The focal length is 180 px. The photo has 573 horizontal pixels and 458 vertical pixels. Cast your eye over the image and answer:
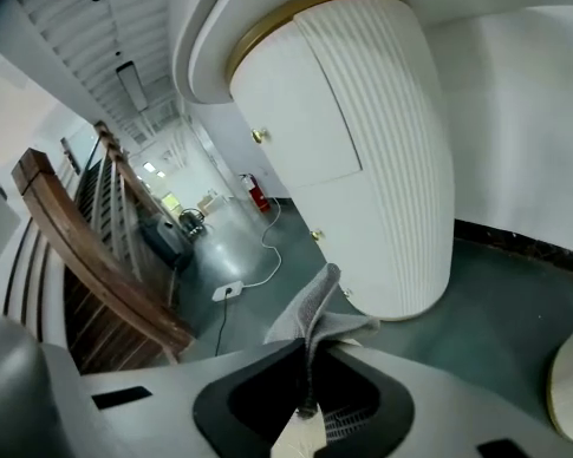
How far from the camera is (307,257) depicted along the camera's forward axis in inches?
37.08

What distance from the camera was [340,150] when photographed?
0.732 ft

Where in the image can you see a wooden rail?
(89,250)

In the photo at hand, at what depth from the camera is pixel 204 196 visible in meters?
4.073

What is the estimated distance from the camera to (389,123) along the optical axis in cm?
18.7

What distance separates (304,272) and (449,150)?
29.91 inches

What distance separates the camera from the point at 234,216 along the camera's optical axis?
2.477 m

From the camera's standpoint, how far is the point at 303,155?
0.838 ft

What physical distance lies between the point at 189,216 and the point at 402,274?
359.0cm

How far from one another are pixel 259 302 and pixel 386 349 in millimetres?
625

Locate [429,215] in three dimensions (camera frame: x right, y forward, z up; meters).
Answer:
(0.246, 0.253, 0.029)

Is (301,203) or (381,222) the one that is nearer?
(381,222)

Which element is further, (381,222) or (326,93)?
(381,222)

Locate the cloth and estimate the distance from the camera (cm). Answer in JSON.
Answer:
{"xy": [318, 303], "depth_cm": 11.1}

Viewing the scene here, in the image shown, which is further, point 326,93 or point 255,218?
point 255,218

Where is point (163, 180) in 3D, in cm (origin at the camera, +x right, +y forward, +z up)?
(-274.8, 365.5, 111.5)

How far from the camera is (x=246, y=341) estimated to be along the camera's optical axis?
68.8cm

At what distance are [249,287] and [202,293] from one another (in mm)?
488

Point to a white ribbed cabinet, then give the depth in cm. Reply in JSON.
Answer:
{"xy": [371, 142], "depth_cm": 20.4}

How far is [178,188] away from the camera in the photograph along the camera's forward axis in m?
3.803
